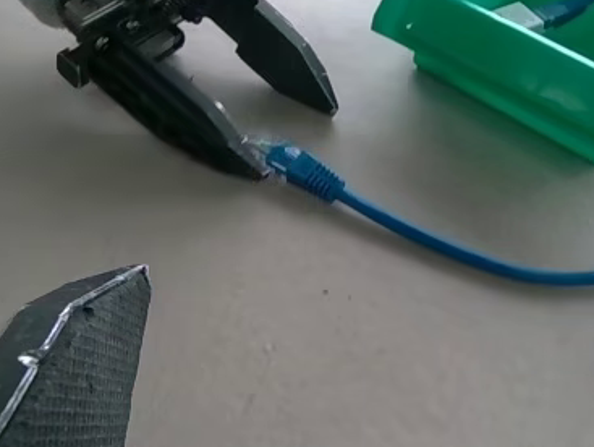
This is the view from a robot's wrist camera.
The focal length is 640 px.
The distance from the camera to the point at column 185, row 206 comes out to 228 mm.
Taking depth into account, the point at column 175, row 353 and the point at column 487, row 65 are 169 mm apart.
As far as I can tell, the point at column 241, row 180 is 240 mm from the camera.
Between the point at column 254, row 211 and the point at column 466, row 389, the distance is 94 mm.
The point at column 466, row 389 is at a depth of 189 mm.
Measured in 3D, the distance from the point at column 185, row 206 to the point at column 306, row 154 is 49 mm.
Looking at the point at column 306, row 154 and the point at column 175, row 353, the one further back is the point at column 306, row 154.
